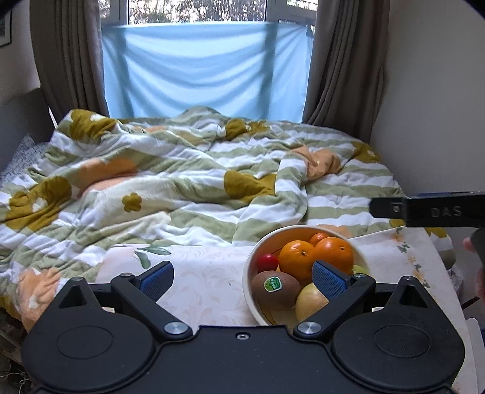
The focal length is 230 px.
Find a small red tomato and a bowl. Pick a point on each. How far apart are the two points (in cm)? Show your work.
Small red tomato: pixel (268, 262), depth ≈ 29.8 cm
Bowl: pixel (272, 244), depth ≈ 33.5 cm
Offset in the image plane ≈ 2.1 cm
Depth offset = 33.5 - 29.8 = 3.7 cm
Straight-line distance = √(offset in the image plane² + depth offset²) = √(2.1² + 3.7²) = 4.3 cm
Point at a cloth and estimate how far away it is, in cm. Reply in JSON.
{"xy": [346, 77], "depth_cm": 105.8}
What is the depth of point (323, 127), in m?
1.207
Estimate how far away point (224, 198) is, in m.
0.695
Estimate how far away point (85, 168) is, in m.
0.667
